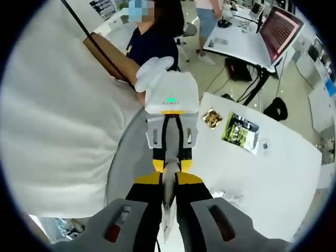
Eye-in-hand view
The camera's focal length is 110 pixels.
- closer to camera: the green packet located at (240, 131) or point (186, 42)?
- The green packet located at (240, 131).
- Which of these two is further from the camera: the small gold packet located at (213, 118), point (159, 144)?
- The small gold packet located at (213, 118).
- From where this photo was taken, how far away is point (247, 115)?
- About 361 millimetres.
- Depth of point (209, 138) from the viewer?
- About 363 millimetres.
